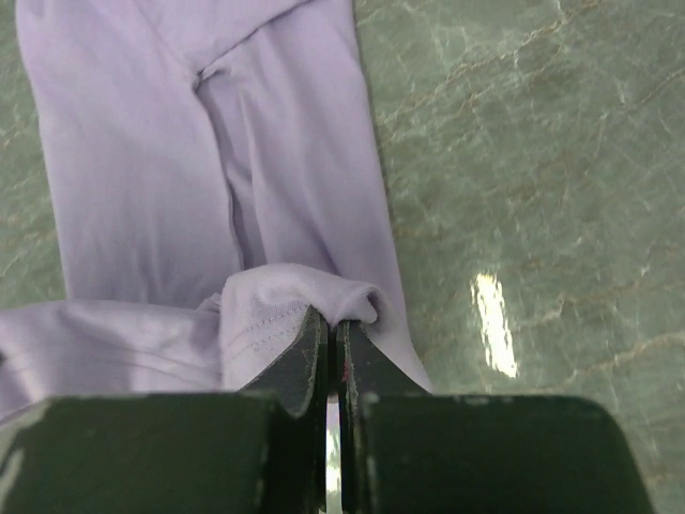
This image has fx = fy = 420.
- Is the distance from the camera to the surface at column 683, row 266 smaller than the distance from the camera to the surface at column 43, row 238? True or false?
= True.
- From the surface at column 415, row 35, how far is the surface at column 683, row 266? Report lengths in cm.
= 20.3
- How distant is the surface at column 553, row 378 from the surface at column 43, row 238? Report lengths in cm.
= 35.9
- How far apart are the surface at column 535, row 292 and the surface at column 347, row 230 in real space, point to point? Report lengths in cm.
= 11.8
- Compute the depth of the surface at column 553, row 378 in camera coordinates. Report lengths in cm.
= 24.3
